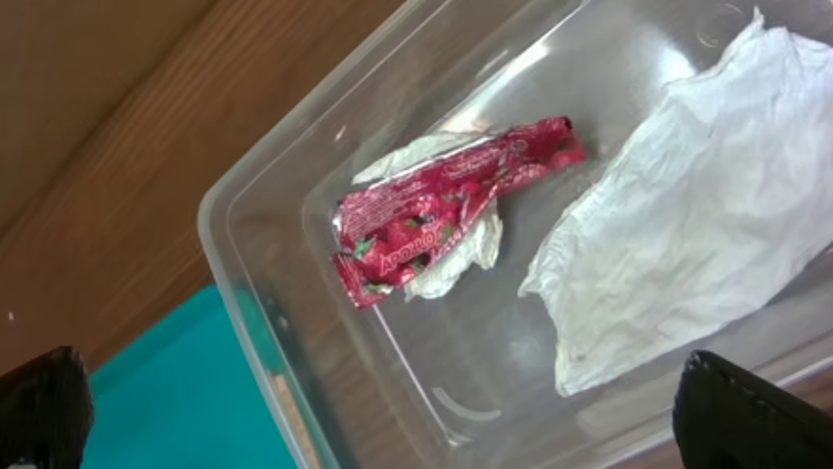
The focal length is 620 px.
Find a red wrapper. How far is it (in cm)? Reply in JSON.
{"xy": [405, 218], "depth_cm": 31.5}
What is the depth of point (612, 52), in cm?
31.1
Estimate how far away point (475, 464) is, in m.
0.337
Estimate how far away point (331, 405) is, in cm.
39.1
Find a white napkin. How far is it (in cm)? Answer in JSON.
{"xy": [769, 144], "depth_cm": 26.2}
